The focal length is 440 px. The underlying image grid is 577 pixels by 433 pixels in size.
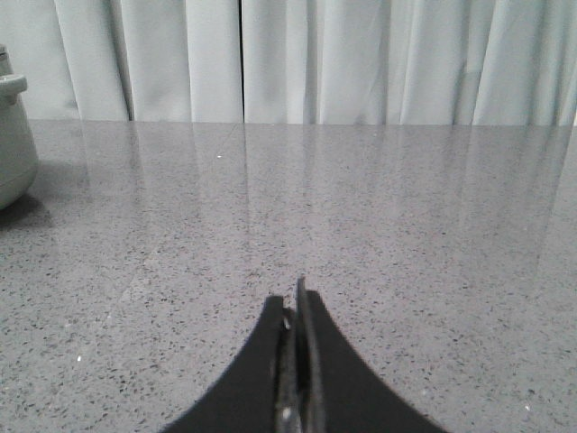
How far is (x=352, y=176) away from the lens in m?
0.516

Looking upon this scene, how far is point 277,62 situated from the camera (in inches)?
28.68

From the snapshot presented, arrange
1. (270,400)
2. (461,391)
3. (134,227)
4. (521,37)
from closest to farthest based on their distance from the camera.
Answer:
(270,400) → (461,391) → (134,227) → (521,37)

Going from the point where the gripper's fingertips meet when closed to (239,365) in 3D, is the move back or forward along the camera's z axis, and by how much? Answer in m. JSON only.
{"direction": "back", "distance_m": 0.036}

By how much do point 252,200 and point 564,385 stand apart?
299 millimetres

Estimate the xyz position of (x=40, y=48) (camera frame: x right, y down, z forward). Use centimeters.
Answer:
(-39.9, -25.6, 72.8)

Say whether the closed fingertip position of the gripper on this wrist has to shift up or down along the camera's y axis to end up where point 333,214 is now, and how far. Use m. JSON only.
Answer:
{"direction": "up", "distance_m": 0.024}

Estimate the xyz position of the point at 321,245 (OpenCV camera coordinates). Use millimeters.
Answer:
(29, 32, 358)

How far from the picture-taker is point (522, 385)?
223 mm

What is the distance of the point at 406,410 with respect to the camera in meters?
0.065

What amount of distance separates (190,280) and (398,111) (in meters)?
0.553

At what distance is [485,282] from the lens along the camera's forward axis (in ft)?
1.015

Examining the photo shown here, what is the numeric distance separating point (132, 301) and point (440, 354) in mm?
189

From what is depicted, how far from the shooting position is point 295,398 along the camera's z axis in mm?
100

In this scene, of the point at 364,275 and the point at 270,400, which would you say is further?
the point at 364,275

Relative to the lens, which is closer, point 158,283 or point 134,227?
point 158,283

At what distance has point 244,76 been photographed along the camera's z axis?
29.01 inches

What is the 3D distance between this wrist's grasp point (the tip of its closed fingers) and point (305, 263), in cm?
21.5

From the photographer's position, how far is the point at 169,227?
388 mm

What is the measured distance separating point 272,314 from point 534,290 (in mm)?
264

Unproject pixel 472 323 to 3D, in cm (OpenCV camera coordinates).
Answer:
(11.2, 7.0, 26.7)

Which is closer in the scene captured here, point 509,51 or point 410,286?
point 410,286

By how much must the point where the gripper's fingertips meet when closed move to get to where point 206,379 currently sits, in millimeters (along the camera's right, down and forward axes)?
(-43, 56, 110)

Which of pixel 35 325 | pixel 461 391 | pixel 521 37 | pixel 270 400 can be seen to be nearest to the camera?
pixel 270 400

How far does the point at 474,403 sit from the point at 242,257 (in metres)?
0.185

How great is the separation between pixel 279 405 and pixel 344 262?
0.270 meters

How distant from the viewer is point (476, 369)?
23.3cm
